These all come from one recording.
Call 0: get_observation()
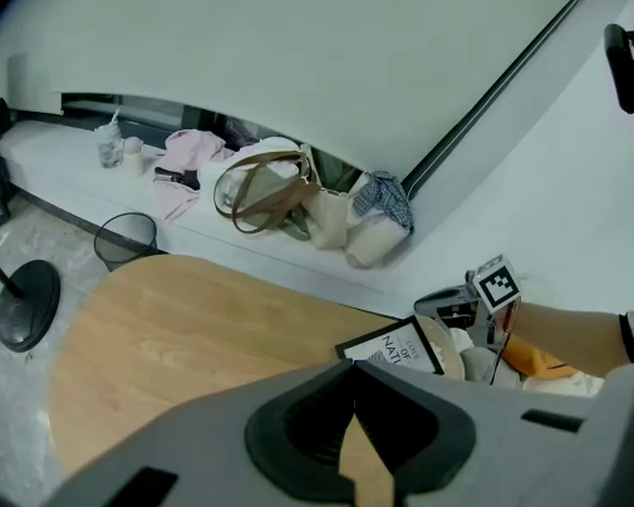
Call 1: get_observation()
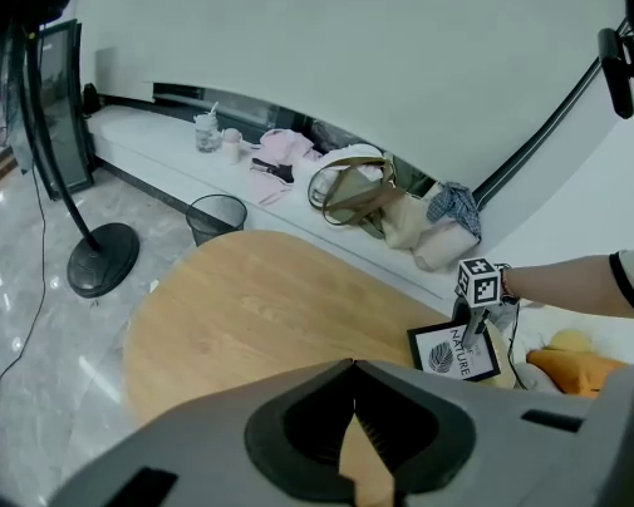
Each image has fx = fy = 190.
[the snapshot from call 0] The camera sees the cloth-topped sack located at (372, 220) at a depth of 62.2 cm.
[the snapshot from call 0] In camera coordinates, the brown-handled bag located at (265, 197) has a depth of 53.4 cm.
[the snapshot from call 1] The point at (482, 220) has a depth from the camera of 59.9 cm.
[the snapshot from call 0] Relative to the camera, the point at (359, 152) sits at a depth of 67.1 cm.
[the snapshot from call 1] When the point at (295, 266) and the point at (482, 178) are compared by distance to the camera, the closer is the point at (295, 266).
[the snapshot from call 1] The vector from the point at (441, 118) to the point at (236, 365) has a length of 91.4 cm.
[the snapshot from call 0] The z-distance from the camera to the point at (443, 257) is 64.2 cm.
